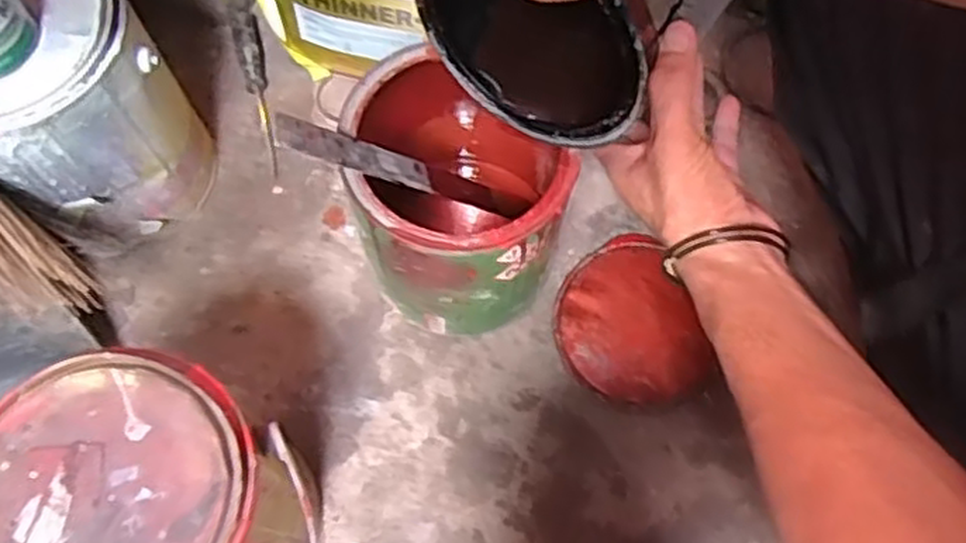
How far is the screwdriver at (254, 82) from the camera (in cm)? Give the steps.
Edges: (240, 8), (277, 175)
True size across the view ≈ 16.6 cm
Size in the image = √((277 − 240)² + (175 − 8)²) = 171 px
Focal length ≈ 820 px
Depth = focal length × true size ÷ size in the image = 820 × 16.6 ÷ 171 = 79.6 cm
